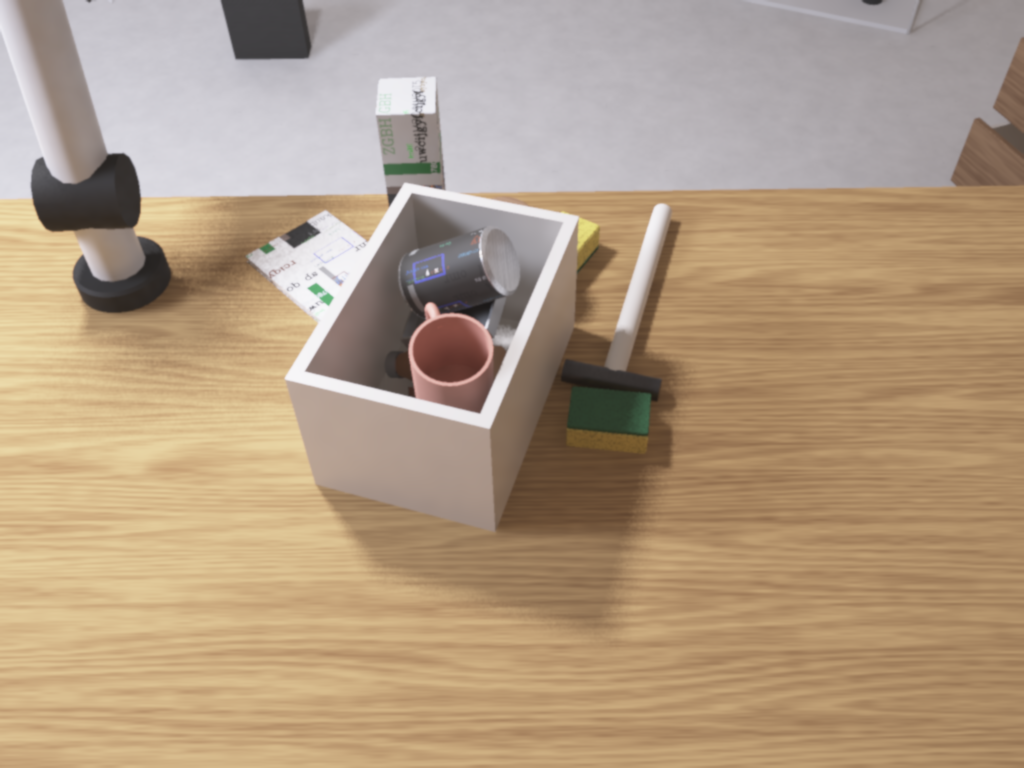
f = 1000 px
| depth reading for the mug at 452,361 (cm) | 102 |
| depth reading for the can at 460,272 (cm) | 101 |
| depth reading for the sponge at 608,420 (cm) | 106 |
